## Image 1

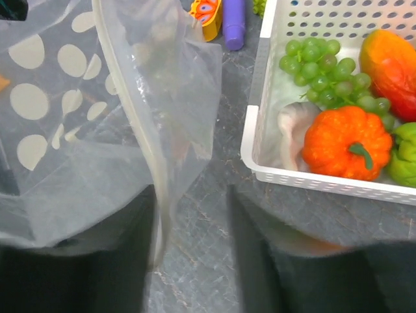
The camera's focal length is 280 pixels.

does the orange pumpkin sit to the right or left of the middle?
right
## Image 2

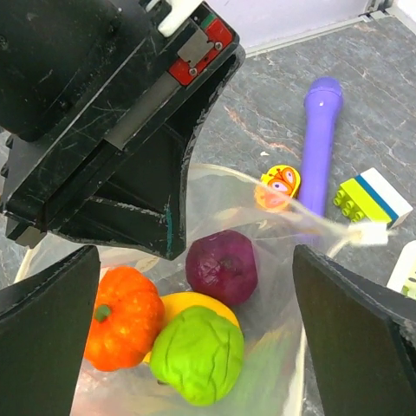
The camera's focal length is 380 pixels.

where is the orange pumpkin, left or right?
left
